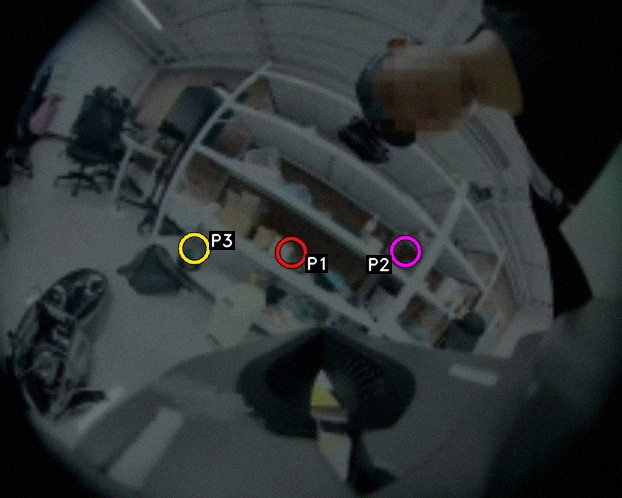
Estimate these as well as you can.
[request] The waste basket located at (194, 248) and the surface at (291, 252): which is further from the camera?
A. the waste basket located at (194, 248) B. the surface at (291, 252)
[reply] B
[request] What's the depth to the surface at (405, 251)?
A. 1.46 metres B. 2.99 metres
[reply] A
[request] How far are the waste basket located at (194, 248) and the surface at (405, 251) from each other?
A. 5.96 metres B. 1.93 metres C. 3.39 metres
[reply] B
